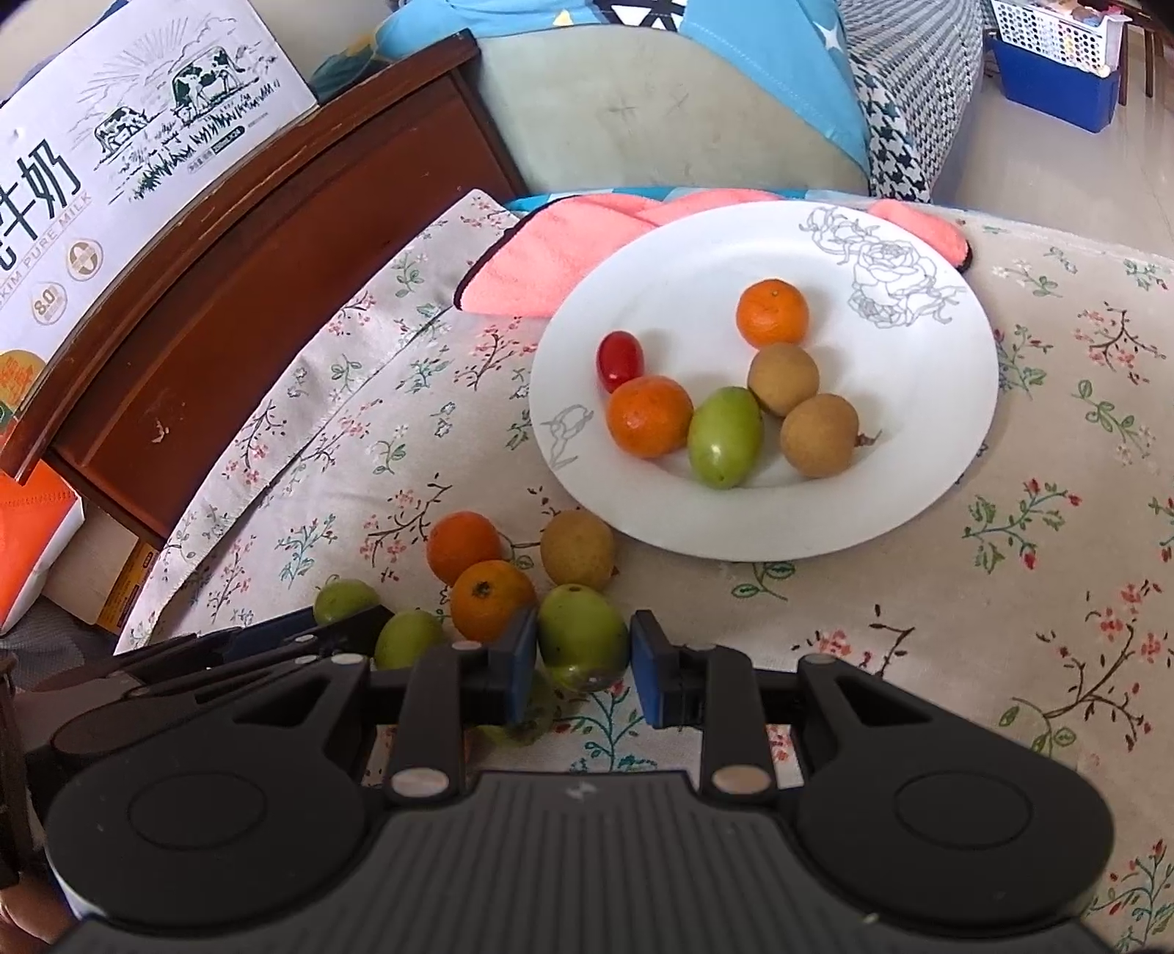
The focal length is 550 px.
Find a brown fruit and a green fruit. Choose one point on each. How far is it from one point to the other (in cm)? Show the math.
Brown fruit: pixel (578, 549), depth ≈ 18.1 cm
Green fruit: pixel (725, 437), depth ≈ 17.7 cm
Difference in the image plane ≈ 6.1 cm
Depth difference = 18.1 − 17.7 = 0.4 cm
Straight-line distance = √(difference in the image plane² + depth difference²) = √(6.1² + 0.4²) = 6.1 cm
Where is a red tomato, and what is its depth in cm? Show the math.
Position in the image: (621, 360)
Edges: (597, 371), (640, 345)
Size in pixels = √((640 − 597)² + (371 − 345)²) = 50 px
True size ≈ 2.2 cm
Distance from the camera = focal length × true size / size in pixels = 550 × 2.2 / 50 = 24.2 cm
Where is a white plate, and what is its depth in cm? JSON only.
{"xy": [918, 470], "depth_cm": 15.8}
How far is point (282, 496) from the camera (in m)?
0.317
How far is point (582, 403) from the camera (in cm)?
23.0
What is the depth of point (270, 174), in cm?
28.0
